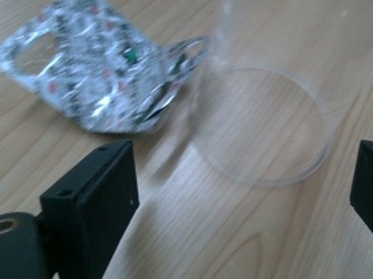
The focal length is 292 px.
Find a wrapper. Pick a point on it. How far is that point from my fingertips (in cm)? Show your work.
Where the fingertips would meet: pixel (252, 166), depth ≈ 11.2 cm
Wrapper: pixel (94, 70), depth ≈ 13.5 cm
Forward = object depth − fingertip depth = 13.5 − 11.2 = 2.3 cm
Right of the fingertips ≈ -7.1 cm
Down from the fingertips ≈ -4.4 cm
Total distance = √(forward² + right² + down²) = √(2.3² + (-7.1)² + (-4.4)²) = 8.7 cm
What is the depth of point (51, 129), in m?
0.129
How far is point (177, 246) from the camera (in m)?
0.113
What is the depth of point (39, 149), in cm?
12.4
